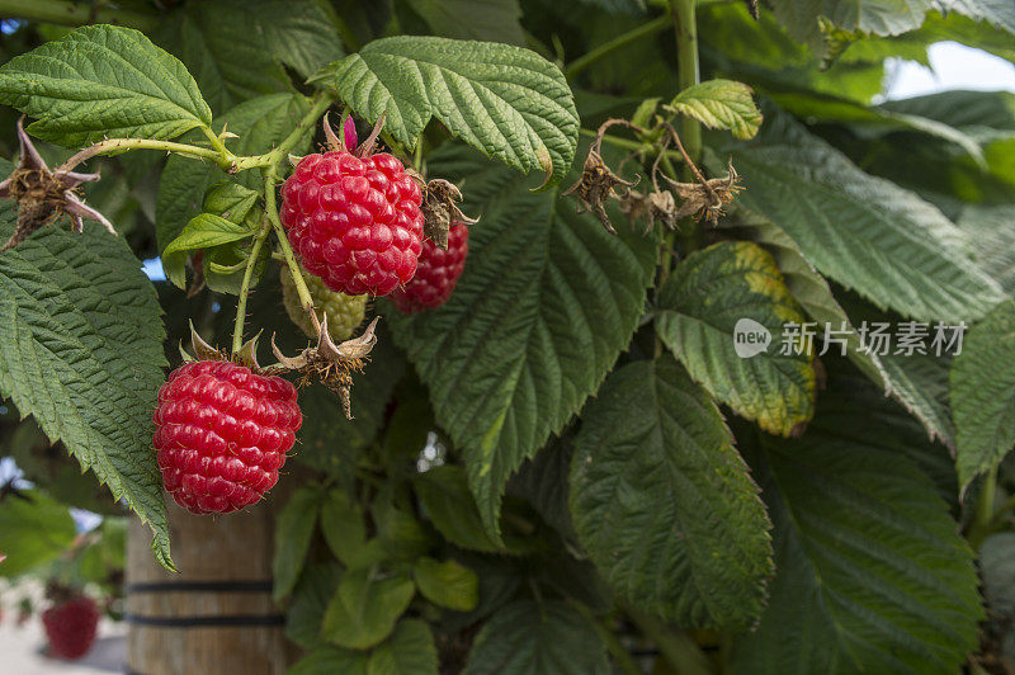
Q: which is nearer, the leaf with yellow spots at <740, 333> or the plant stem at <138, 146>
A: plant stem
Q: What is the depth value of the green leaf at <523, 325>, in inches? Just the number.
A: 9.2
Q: Does the green unripe raspberry at <324, 306> or point <339, 435> sit farther from the camera?
A: point <339, 435>
Q: Estimate the camera's range to the pink tipped raspberry at <354, 220>. Give it in inches. Just the number.
A: 6.6
Q: Say the depth of point <772, 268>. Give it in inches. Just the number.
A: 9.6
Q: Point <667, 426> — depth, in inches? Just the number.
A: 9.6
Q: Looking at this photo, what's the depth of point <306, 10>, in inches? Just the number.
A: 9.4
